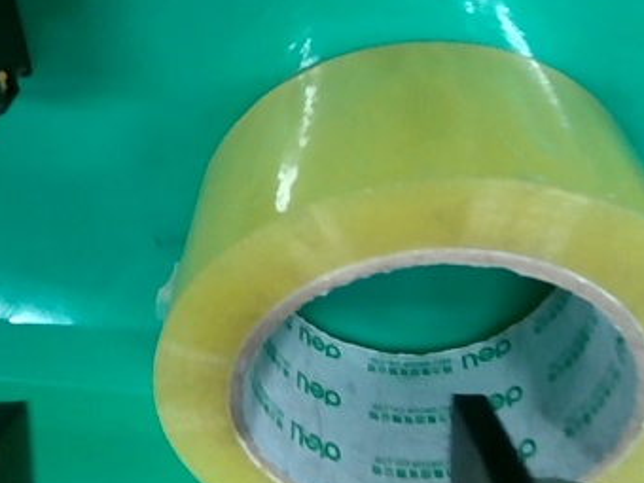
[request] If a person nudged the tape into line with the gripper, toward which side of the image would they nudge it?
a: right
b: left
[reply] b
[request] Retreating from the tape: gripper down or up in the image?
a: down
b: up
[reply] a
